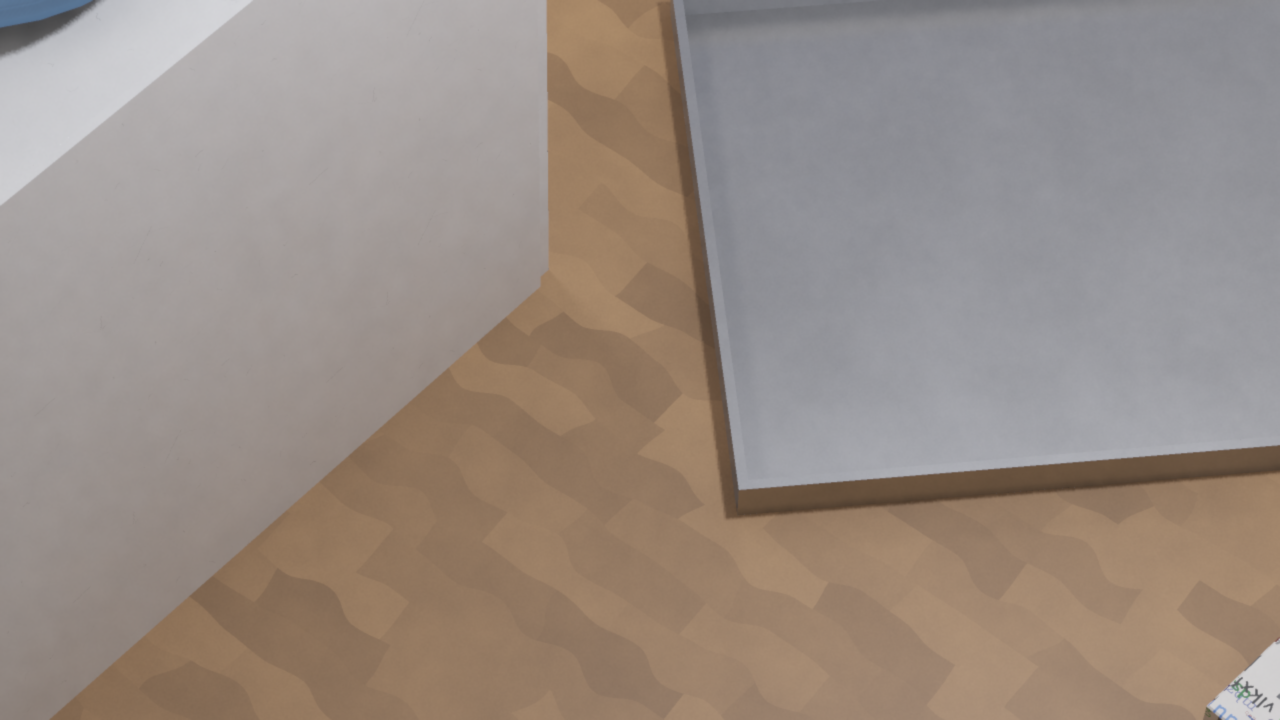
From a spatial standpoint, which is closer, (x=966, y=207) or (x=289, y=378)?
(x=289, y=378)

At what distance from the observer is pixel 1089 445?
1893mm

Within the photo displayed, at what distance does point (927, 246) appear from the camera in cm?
194.7

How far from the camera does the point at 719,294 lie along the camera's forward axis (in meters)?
1.910

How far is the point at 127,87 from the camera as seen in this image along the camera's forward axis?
5.114 feet

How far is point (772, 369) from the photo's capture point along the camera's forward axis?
1.911 m

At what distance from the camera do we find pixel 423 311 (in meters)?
1.858

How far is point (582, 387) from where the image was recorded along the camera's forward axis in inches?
75.15

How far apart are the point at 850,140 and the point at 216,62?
18.20 inches

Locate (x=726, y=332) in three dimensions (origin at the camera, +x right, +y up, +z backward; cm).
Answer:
(3.8, 1.2, -189.9)

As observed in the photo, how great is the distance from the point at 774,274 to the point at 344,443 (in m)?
0.209

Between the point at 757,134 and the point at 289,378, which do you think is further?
the point at 757,134

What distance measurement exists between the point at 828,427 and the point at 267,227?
1.020 ft

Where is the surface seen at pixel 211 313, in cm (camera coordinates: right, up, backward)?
(-16.7, 1.8, -170.7)

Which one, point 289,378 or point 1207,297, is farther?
point 1207,297

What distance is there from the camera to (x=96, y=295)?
1625mm

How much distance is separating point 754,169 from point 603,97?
3.14 inches

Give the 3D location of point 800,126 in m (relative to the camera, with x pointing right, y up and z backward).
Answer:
(0.073, 0.106, -1.981)

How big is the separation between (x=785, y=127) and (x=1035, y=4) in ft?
0.447

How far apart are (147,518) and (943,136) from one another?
0.428 m

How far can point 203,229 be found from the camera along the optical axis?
1.659 meters
